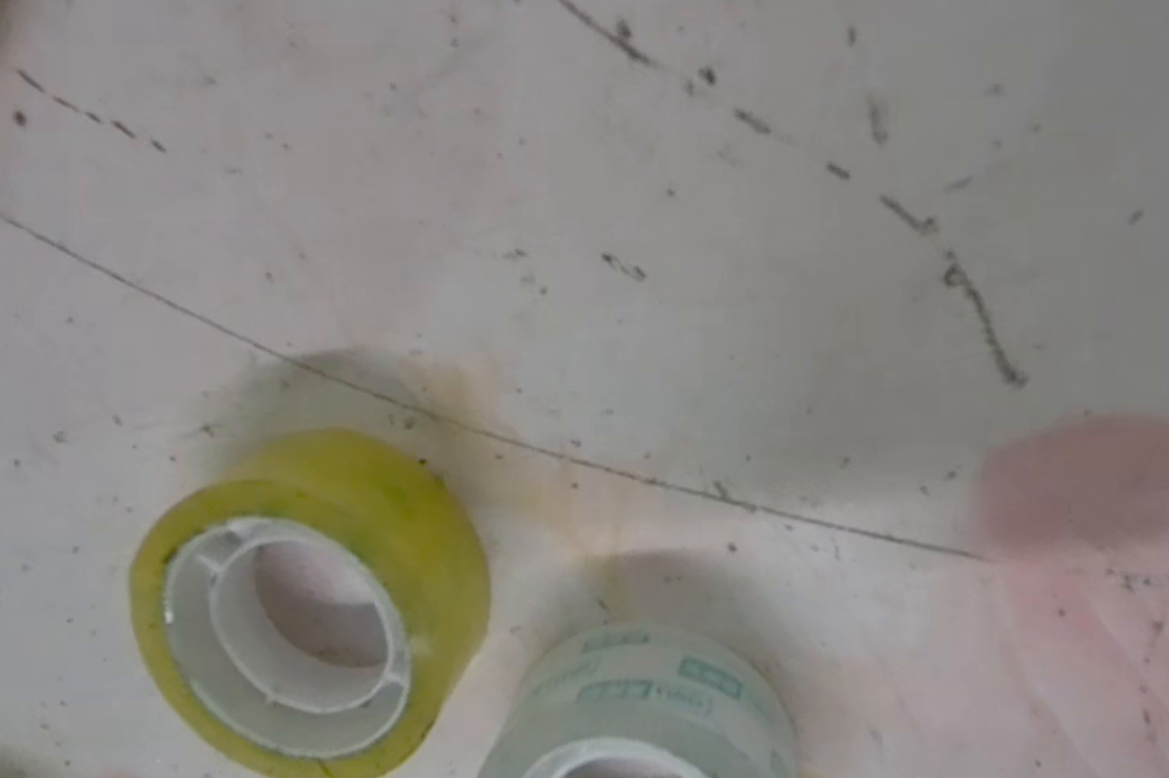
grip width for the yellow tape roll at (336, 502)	1.9 in
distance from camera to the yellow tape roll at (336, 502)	4.7 in
